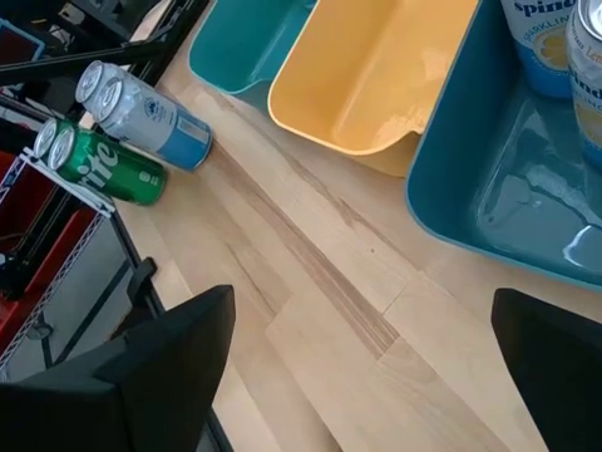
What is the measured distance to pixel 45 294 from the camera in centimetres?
176.7

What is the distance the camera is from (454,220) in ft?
0.880

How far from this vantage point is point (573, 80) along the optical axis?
187 millimetres

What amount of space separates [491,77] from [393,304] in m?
0.174

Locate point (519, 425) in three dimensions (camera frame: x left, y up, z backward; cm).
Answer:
(-13.2, -12.0, -23.5)

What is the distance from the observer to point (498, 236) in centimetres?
26.9

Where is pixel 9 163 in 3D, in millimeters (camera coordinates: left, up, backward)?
(1007, 215, -1461)

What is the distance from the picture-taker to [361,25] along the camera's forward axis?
36.8 centimetres

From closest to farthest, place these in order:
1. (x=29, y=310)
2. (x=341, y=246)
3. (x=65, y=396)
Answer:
1. (x=65, y=396)
2. (x=341, y=246)
3. (x=29, y=310)

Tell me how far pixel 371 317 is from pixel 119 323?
76.11 inches

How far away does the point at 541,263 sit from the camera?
249 mm

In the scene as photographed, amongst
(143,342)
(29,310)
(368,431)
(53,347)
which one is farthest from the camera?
(53,347)

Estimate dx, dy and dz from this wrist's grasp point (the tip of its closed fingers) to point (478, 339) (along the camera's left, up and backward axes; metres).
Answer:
(-0.101, -0.056, -0.154)

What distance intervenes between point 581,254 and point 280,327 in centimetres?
24.2

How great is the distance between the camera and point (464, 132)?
0.260 metres

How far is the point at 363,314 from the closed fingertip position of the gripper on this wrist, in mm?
221

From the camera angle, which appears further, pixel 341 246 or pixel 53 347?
pixel 53 347

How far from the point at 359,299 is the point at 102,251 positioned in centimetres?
224.2

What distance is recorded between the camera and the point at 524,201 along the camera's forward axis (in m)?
0.265

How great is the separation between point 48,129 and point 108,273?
182.4 cm

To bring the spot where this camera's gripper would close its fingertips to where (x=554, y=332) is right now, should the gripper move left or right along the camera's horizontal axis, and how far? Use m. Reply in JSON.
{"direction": "right", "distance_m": 0.034}

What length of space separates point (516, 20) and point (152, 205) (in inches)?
18.60

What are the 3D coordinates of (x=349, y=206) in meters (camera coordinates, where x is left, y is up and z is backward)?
(-0.043, 0.017, -0.358)

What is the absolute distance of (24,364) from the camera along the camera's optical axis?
250.1 cm

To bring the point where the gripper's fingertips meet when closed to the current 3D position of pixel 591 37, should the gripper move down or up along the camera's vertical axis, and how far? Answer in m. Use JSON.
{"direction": "up", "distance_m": 0.097}

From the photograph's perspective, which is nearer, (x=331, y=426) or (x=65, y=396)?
(x=65, y=396)
